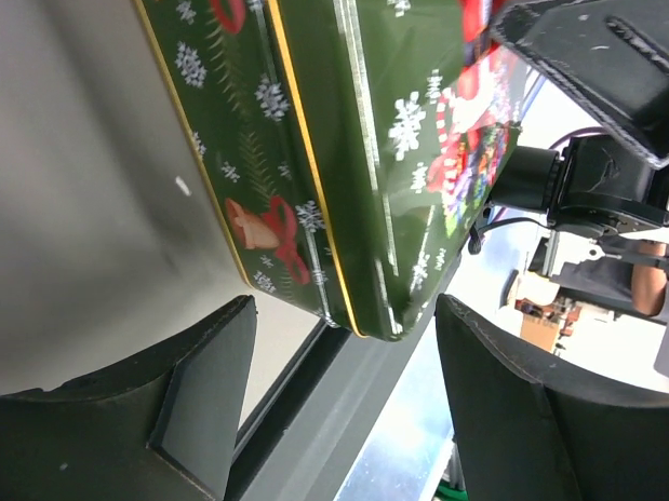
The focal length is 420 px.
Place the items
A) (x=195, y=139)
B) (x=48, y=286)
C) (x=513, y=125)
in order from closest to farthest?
(x=48, y=286) → (x=195, y=139) → (x=513, y=125)

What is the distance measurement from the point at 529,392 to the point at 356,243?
6.1 cm

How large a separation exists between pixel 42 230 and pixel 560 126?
867mm

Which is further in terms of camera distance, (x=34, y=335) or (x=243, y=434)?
(x=243, y=434)

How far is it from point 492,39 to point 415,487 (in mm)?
575

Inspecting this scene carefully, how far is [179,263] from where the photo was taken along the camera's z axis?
145mm

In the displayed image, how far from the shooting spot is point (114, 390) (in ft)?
0.223

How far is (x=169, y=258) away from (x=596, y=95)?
16.2 centimetres

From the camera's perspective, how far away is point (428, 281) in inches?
5.68

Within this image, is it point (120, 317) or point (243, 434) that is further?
point (243, 434)

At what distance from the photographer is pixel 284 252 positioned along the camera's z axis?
0.139m

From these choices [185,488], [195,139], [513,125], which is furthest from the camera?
[513,125]

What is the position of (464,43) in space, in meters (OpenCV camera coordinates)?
(0.040, -0.064, 0.129)

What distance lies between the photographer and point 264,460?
22.8 cm

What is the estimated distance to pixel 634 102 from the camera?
0.488ft

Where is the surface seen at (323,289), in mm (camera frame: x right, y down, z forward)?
(-4, 13, 139)

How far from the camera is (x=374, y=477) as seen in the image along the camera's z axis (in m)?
0.395

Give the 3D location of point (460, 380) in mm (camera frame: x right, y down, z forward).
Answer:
(34, 35, 114)

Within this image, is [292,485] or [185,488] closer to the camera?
[185,488]

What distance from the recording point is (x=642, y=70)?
0.141m

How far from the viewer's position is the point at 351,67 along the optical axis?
9.1 cm

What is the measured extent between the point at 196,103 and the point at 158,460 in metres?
0.091

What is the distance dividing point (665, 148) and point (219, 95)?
155mm
